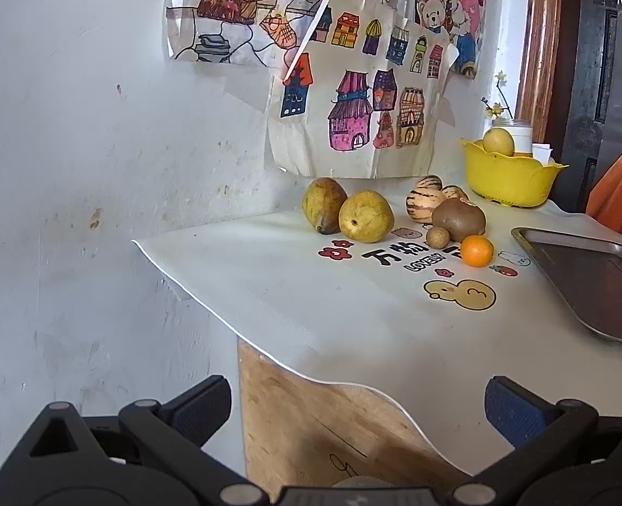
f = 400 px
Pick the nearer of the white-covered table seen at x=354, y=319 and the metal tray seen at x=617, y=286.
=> the white-covered table
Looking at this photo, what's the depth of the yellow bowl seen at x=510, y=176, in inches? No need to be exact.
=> 24 inches
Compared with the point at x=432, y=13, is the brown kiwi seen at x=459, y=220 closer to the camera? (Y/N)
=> Y
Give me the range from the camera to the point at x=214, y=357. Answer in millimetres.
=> 484 millimetres
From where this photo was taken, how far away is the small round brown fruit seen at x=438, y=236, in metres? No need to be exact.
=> 0.41 metres
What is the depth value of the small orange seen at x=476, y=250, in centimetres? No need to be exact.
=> 37 centimetres
